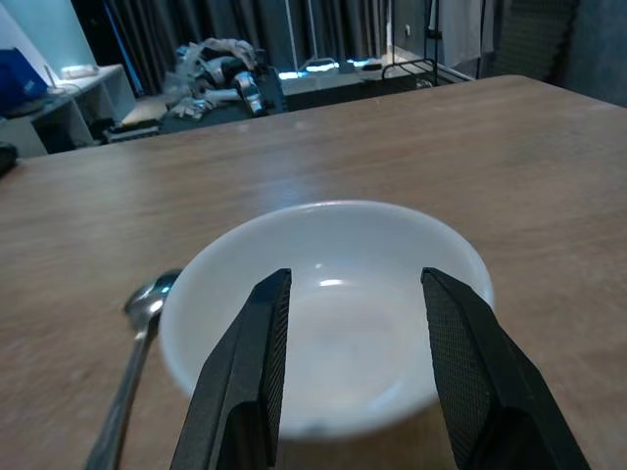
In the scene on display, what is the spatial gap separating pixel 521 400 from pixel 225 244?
0.595 ft

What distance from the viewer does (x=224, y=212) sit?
0.372 metres

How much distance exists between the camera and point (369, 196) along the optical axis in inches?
14.19

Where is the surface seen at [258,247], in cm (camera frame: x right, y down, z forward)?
(-3.3, 1.1, 23.6)

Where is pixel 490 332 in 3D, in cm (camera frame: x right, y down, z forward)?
(3.5, 2.1, 7.9)

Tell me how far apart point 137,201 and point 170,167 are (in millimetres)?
88

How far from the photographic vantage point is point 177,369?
15.8 cm

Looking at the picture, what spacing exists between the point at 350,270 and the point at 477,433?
167 mm

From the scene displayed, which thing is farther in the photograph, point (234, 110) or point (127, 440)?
point (234, 110)

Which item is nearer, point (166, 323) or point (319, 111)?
point (166, 323)

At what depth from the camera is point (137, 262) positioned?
318 millimetres

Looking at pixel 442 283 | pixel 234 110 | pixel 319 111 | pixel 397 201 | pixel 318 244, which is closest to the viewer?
pixel 442 283

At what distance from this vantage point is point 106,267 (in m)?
0.320

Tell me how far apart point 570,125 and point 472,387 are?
46.0cm

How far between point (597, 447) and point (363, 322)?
0.107m

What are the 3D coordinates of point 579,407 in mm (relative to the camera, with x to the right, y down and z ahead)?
(112, 76, 168)

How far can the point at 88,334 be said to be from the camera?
25.2cm

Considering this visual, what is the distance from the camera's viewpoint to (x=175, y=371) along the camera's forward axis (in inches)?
6.19

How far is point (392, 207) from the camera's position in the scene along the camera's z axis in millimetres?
228

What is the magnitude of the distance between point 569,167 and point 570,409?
254mm

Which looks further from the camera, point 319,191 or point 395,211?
point 319,191

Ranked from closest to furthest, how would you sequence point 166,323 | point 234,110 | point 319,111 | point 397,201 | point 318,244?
point 166,323 < point 318,244 < point 397,201 < point 319,111 < point 234,110

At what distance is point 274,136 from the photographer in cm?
54.3
